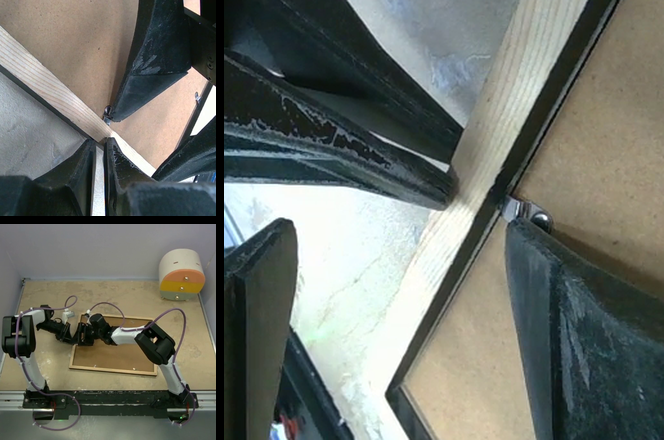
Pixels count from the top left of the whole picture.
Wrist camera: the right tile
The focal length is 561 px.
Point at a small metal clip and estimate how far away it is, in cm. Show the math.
Position in the image: (523, 211)
Edges: (503, 206), (552, 223)
Size in pixels = sqrt((552 - 503)**2 + (223 - 206)**2) = 52 px
Real size ~ 1.4 cm
Depth = focal length * real size / size in pixels = 561 * 1.4 / 52 = 15.1 cm
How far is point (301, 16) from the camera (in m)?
0.120
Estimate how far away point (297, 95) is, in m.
0.121
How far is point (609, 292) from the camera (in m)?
0.093
